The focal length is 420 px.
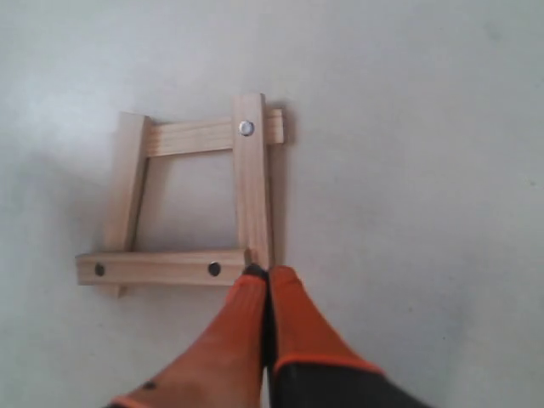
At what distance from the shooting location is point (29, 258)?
28.1cm

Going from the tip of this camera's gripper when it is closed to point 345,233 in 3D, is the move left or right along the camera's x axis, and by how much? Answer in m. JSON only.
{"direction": "right", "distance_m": 0.038}

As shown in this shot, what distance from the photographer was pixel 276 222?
0.221 m

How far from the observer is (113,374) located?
254mm

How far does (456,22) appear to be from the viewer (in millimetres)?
196

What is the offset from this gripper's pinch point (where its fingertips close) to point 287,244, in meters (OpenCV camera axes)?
(0.009, -0.002, 0.099)

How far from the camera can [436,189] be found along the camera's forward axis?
195 millimetres

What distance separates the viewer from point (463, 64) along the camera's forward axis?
0.194 metres

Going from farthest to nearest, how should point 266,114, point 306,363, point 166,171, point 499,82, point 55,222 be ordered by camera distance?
point 55,222 → point 166,171 → point 266,114 → point 499,82 → point 306,363

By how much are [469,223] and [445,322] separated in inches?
1.81

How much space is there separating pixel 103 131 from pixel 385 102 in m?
0.171

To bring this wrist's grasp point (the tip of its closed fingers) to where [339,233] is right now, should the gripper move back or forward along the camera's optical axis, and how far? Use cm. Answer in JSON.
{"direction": "forward", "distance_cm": 9.0}

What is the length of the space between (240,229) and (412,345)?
101 millimetres

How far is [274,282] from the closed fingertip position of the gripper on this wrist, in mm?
18

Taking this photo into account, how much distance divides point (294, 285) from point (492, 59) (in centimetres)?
15.1

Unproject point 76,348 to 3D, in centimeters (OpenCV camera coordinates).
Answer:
(-12.2, 10.2, 26.5)

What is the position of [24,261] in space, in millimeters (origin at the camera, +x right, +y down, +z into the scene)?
(-165, 50, 282)

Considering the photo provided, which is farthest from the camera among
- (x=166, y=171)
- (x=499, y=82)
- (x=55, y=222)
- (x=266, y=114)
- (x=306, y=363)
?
(x=55, y=222)

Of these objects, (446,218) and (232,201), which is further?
(232,201)

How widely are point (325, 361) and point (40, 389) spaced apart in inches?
10.92

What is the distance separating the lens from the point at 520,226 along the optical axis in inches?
7.21

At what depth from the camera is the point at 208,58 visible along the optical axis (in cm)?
24.0

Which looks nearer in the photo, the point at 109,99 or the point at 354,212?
the point at 354,212

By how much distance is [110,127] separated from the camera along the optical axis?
10.28 inches

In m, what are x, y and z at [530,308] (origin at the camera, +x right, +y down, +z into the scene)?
(0.111, 0.052, 0.180)

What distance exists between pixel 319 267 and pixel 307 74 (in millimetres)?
100

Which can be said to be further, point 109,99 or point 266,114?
point 109,99
